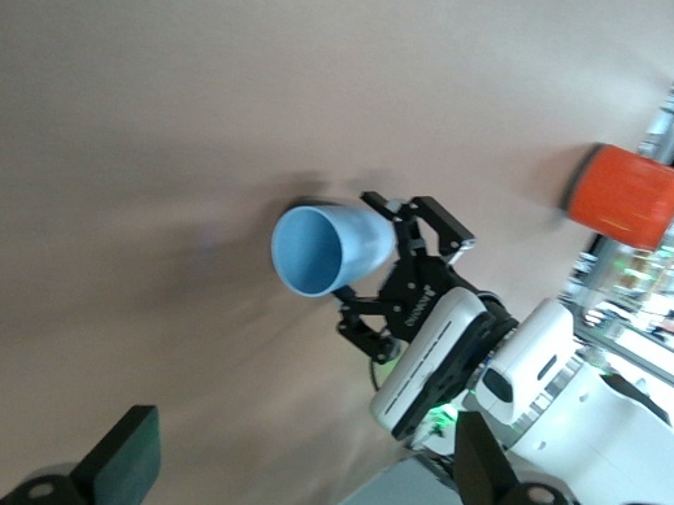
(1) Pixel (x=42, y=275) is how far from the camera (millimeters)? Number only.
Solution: 310
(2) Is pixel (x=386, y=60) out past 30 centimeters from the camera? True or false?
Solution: true
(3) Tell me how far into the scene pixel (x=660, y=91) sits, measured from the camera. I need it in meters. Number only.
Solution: 1.290
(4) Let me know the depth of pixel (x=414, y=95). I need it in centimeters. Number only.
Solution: 50.6
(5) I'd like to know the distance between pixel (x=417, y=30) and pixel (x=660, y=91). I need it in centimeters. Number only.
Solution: 114.8
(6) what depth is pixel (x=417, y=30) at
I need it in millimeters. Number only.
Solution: 461
